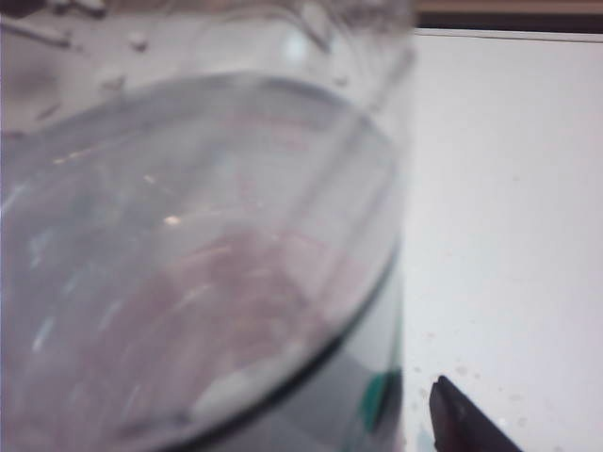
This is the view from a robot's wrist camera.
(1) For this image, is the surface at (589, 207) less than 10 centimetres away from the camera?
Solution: no
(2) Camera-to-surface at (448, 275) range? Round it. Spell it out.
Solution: nineteen centimetres
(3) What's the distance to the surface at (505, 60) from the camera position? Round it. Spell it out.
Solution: thirty-four centimetres
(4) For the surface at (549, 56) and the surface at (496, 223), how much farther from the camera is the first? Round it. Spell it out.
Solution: thirteen centimetres
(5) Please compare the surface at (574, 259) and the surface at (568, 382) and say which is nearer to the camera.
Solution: the surface at (568, 382)
